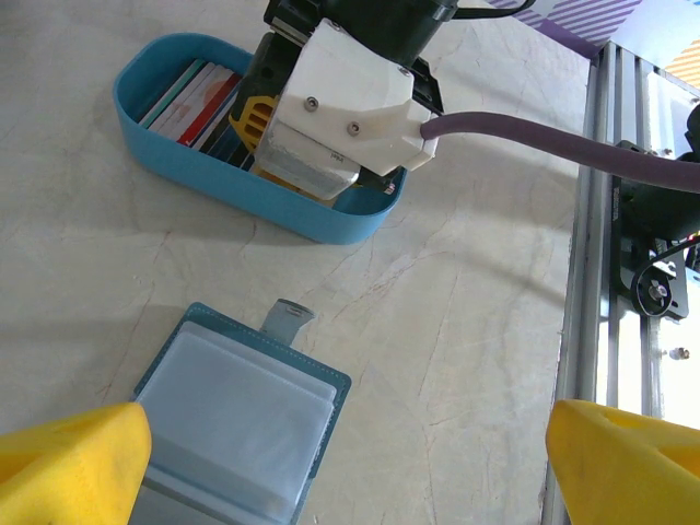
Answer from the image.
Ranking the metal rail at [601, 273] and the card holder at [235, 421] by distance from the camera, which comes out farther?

metal rail

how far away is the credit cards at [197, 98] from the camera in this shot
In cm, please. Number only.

28.8

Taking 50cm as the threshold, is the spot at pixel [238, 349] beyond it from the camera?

no

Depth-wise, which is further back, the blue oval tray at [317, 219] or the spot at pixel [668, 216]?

spot at pixel [668, 216]

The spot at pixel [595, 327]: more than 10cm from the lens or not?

yes

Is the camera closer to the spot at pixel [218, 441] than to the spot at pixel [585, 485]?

no

